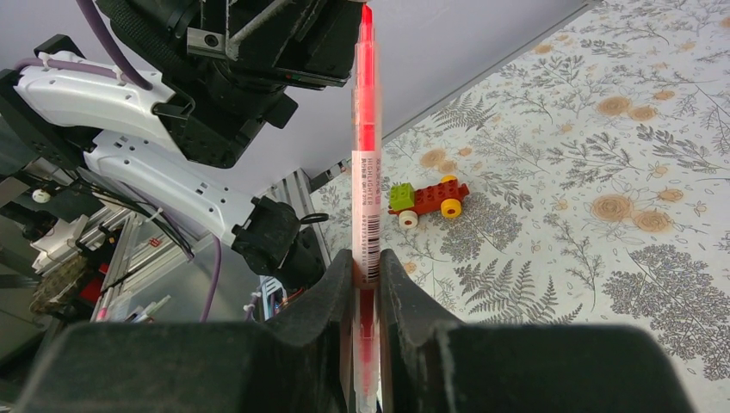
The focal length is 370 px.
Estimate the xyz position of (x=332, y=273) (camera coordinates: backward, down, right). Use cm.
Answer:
(-11.4, 1.9, -1.1)

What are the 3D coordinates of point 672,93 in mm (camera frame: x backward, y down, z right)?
(-479, -153, 396)

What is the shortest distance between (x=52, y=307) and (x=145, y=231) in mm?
607

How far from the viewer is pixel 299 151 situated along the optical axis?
0.800 meters

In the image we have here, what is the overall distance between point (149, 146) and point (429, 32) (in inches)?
21.82

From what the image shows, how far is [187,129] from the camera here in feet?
0.966

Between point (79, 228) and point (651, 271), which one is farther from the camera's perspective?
point (79, 228)

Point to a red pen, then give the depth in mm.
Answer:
(368, 163), 122 mm

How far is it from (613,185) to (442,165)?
241 millimetres

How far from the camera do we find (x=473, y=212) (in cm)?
50.9

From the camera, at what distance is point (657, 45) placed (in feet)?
1.801

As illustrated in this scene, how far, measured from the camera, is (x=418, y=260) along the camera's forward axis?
0.501 meters

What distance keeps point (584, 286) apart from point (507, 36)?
0.610 meters

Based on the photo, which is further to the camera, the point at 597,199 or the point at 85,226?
the point at 85,226

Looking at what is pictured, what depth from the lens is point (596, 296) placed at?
0.366m

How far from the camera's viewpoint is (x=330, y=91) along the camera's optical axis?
2.444 feet

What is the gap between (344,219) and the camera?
63.3cm

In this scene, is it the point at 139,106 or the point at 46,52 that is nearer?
the point at 139,106
